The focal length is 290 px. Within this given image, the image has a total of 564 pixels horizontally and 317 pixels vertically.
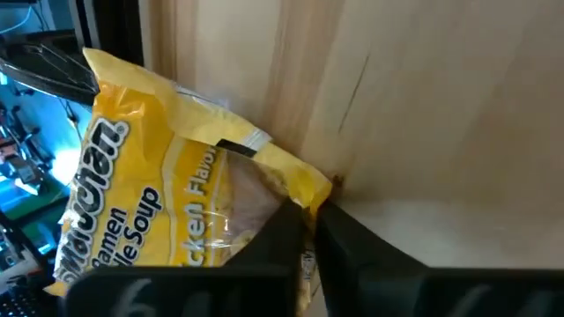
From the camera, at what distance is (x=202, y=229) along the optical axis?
10.5cm

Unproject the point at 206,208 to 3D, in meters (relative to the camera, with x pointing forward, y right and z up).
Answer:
(0.104, -0.028, -0.017)

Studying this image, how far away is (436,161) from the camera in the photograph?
0.078m

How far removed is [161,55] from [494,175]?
0.130m

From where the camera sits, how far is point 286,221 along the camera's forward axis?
3.19 inches

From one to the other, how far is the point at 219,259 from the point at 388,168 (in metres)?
0.067

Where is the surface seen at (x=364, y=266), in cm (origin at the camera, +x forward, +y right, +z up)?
(5.9, 1.7, -2.2)

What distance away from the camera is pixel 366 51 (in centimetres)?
7.7

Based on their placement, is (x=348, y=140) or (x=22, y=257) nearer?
(x=348, y=140)

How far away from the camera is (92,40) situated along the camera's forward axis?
0.125m

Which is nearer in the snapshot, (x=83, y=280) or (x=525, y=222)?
(x=83, y=280)

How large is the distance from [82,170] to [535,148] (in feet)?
0.440

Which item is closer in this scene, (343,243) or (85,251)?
(343,243)

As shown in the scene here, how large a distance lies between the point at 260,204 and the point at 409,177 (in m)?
0.051

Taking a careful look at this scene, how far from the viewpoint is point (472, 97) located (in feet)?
0.221

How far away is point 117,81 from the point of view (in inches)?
3.75

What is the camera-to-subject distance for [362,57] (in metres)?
0.078
